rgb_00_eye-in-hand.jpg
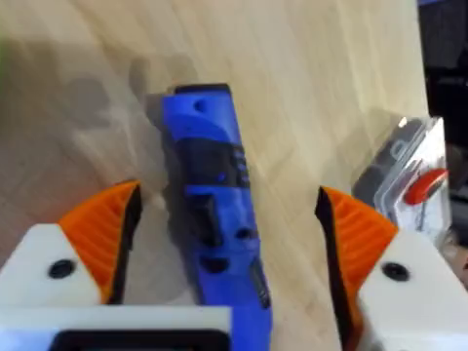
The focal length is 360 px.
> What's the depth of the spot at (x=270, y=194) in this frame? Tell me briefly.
Roughly 28.6 centimeters.
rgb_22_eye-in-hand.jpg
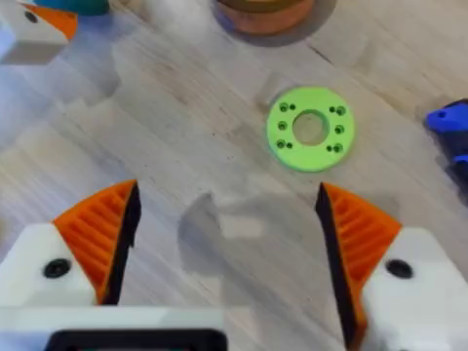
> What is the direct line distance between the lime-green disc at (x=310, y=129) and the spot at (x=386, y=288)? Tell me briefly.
Looks like 24.7 centimeters.
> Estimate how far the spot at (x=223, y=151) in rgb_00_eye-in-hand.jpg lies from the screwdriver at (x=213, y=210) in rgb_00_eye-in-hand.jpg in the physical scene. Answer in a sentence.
They're about 3.3 centimeters apart.
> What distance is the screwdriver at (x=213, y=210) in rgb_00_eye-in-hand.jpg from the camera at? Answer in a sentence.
The screwdriver at (x=213, y=210) in rgb_00_eye-in-hand.jpg sits about 19.3 centimeters away.
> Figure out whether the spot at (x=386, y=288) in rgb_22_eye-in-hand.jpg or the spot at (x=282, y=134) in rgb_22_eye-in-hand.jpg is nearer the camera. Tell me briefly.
Should be the spot at (x=386, y=288) in rgb_22_eye-in-hand.jpg.
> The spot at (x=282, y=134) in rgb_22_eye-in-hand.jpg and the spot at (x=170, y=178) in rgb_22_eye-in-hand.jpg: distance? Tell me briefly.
Around 13.0 centimeters, point to point.
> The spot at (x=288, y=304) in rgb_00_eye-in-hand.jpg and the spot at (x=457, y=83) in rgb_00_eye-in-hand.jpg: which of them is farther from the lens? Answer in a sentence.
That would be the spot at (x=457, y=83) in rgb_00_eye-in-hand.jpg.
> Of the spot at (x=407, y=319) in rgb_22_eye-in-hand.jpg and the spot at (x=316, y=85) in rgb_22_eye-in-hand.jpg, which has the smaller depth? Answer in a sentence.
That's the spot at (x=407, y=319) in rgb_22_eye-in-hand.jpg.
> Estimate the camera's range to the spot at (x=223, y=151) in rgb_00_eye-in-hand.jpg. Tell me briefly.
Roughly 18.6 centimeters.
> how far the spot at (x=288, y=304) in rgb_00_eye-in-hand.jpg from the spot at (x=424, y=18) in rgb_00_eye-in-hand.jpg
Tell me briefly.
About 241.8 centimeters.
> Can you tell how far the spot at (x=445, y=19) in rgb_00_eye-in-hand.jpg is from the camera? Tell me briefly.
Estimated at 240.9 centimeters.
